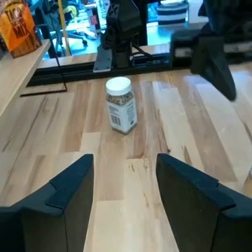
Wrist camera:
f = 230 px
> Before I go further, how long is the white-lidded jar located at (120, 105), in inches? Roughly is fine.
4 in
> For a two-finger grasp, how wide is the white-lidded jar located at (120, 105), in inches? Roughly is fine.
2 in
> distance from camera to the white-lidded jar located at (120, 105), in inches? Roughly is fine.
16 in
